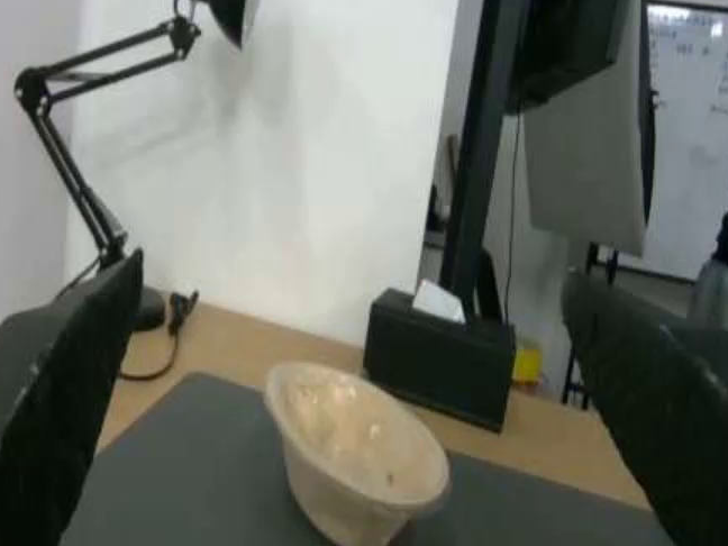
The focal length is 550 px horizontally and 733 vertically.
Q1. How far off is the surface at (99, 63) from whoever took this picture (inches)?
A1. 38.5

Q2. how far between the surface at (99, 63) and the surface at (452, 522)
(in inches)
A2. 34.2

Q3. how far away is the surface at (254, 240) from the camera in this shot
(in inches)
A3. 38.0

Q4. Checking: how far is the surface at (74, 139) from the surface at (57, 205) (inches)?
A4. 4.0

Q5. What's the length of the vector from the surface at (707, 384) to the surface at (254, 240) (inches)?
A5. 35.9

Q6. How far back from the lens is the surface at (57, 205) (inches)?
A6. 38.6

Q7. Camera distance of the surface at (74, 139) (inches)?
A7. 39.4

Q8. Tell me the distance from the viewpoint to the surface at (452, 522). (in inches)
A8. 21.0

